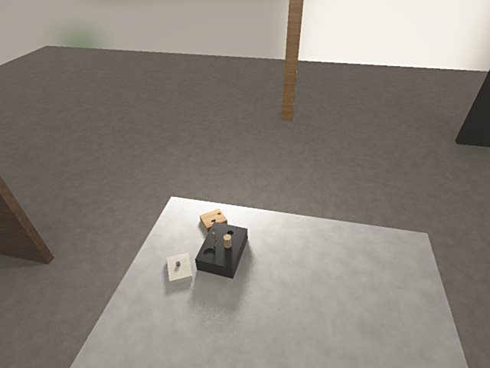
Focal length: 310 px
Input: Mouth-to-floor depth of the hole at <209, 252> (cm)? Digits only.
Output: 0.8
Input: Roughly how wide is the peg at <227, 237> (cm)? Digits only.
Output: 2.7
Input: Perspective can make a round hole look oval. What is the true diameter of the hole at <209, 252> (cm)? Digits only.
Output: 4.3
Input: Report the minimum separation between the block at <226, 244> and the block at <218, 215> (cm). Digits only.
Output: 1.0
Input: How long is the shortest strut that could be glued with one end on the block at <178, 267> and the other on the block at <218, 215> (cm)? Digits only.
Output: 13.2
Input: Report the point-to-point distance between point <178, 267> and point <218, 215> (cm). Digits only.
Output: 29.2
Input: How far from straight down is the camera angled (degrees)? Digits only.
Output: 50
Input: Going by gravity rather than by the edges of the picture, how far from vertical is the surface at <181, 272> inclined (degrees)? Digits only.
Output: 90
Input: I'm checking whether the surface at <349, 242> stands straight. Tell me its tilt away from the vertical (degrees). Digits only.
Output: 90
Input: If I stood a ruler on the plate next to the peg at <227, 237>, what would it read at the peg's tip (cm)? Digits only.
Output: 4.4
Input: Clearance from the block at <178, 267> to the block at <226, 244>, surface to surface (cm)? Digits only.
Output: 2.0
